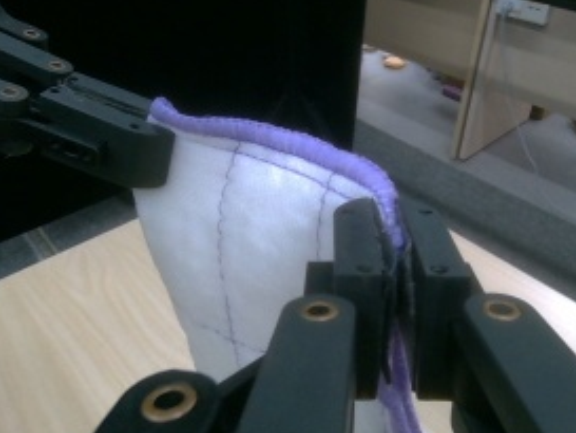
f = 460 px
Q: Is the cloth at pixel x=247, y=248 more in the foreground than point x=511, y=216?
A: Yes.
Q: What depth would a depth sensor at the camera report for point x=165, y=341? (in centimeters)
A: Around 44.1 cm.
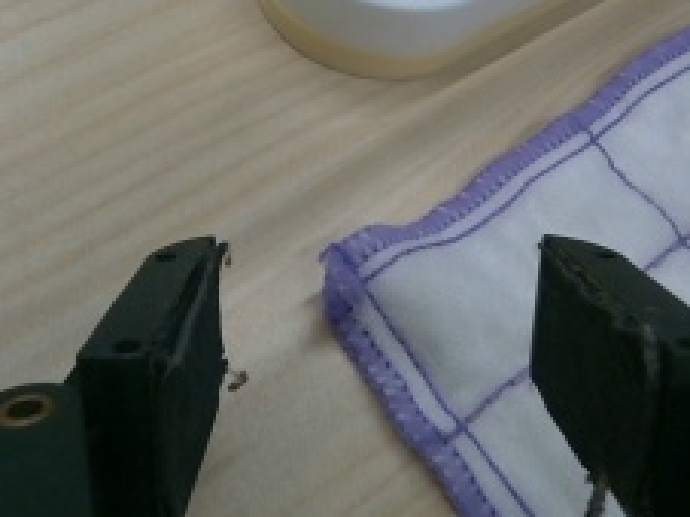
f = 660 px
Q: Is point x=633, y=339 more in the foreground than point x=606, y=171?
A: Yes.
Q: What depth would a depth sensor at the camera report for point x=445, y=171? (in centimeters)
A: Around 16.9 cm.
